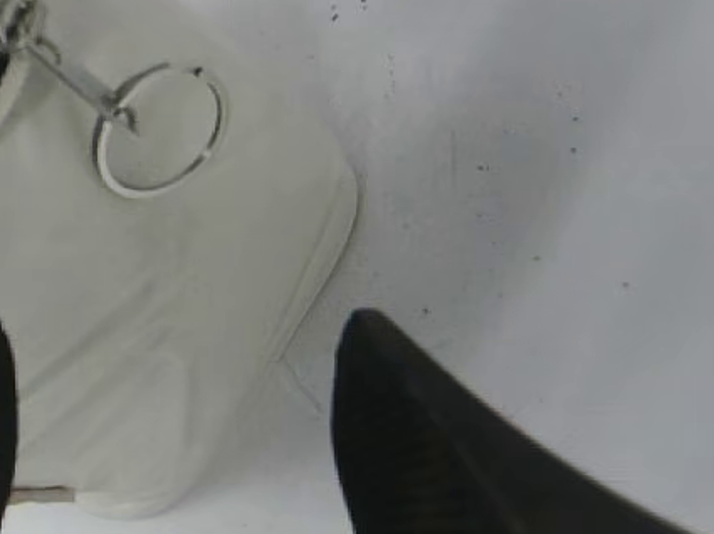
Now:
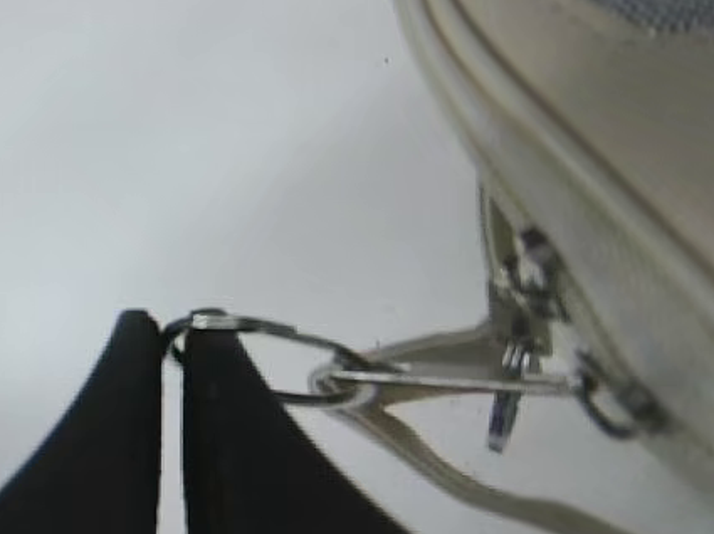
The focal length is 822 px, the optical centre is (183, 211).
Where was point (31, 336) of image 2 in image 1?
out of view
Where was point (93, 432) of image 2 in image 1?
on the gripper
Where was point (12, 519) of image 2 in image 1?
on the gripper
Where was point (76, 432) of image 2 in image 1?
on the gripper
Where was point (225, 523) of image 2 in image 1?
on the gripper
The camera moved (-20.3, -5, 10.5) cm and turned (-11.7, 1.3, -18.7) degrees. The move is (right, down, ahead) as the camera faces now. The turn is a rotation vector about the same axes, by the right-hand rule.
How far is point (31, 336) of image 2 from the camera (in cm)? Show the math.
Match in image 1: out of view, so can't triangulate
Estimated depth ≈ 23.0 cm
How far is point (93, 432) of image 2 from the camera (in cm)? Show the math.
Match in image 1: it moves with the camera, so can't triangulate
Estimated depth ≈ 8.6 cm
